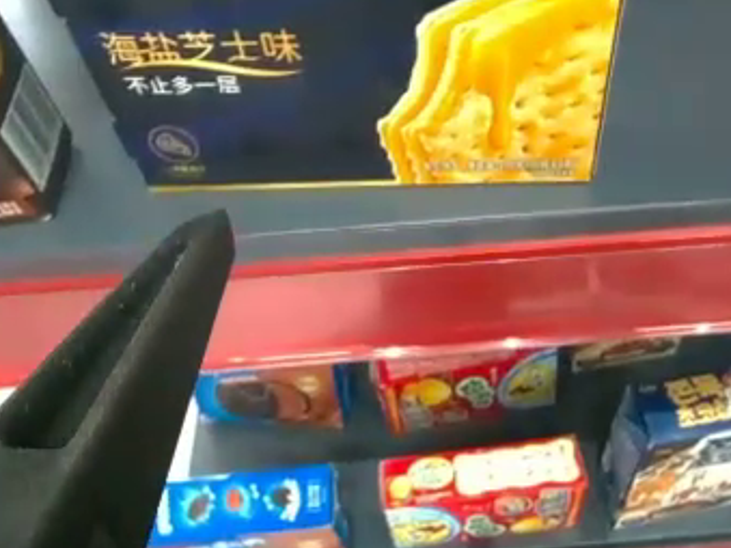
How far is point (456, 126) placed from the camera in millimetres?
229

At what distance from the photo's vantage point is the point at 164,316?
101 mm

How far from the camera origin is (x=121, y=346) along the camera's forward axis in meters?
0.097

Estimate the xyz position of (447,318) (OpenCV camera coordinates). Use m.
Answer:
(0.030, 0.016, 0.252)

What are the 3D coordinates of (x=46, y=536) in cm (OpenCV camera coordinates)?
(-3.1, 2.6, 7.3)

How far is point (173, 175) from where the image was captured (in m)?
0.260

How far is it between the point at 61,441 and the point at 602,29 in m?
0.177

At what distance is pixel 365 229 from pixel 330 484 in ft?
1.094

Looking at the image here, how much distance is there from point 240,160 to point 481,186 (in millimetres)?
85

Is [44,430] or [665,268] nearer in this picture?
[44,430]

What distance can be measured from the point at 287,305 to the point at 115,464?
0.168 m

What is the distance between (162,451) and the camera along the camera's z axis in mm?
101

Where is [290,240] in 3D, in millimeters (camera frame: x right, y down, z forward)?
(-25, -11, 248)

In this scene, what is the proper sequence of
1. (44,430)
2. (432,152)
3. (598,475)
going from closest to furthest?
1. (44,430)
2. (432,152)
3. (598,475)

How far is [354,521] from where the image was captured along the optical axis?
0.590 meters

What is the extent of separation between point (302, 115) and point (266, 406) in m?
0.446

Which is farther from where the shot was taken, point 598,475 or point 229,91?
point 598,475

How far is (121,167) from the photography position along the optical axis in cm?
27.8

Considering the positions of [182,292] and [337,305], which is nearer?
[182,292]

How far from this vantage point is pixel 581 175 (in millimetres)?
241

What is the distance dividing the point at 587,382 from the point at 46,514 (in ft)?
2.016

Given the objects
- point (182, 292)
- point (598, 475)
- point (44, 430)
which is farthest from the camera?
point (598, 475)

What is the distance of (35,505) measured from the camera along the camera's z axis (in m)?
0.075
